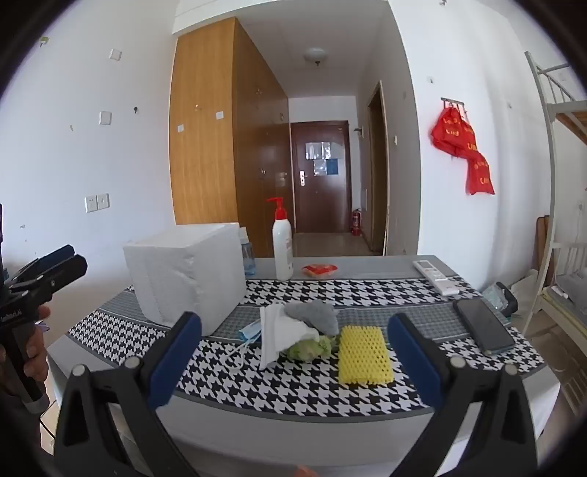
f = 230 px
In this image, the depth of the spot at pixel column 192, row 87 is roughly 1.33 metres.
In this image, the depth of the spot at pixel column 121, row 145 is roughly 1.02 metres.
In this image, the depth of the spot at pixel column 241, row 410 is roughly 0.21 metres.
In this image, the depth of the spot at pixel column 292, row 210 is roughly 3.98 metres.
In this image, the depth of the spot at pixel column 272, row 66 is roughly 2.19 metres.
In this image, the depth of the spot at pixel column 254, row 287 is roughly 0.53 metres.
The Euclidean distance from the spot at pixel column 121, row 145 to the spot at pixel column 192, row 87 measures 0.76 metres.
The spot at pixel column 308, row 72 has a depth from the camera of 2.44 metres.
